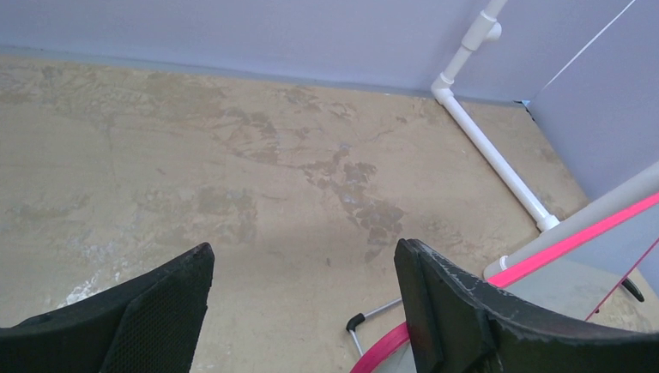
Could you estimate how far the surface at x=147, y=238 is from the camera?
40.8 cm

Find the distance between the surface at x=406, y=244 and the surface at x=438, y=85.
68.1 cm

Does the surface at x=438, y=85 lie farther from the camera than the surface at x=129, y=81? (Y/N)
Y

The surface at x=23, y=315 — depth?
33.1 cm

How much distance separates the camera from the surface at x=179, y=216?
43.6 cm

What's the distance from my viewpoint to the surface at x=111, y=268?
37.8 cm

